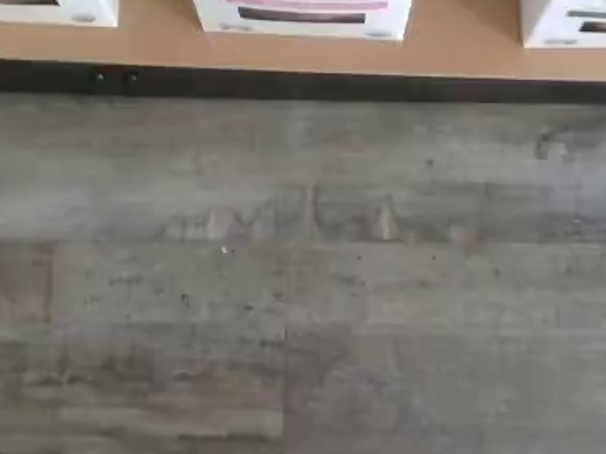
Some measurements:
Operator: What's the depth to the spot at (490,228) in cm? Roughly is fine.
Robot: Approximately 65 cm.
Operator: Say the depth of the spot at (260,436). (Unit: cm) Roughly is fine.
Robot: Roughly 63 cm from the viewpoint.
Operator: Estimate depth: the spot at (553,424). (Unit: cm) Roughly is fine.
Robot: Close to 63 cm.
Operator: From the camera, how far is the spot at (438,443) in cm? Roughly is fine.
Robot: 63 cm from the camera.
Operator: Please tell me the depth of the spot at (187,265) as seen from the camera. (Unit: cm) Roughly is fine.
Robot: I'd estimate 65 cm.
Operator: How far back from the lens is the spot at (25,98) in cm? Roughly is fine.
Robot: Roughly 67 cm.
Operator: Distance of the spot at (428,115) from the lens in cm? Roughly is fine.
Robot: It's roughly 67 cm from the lens.
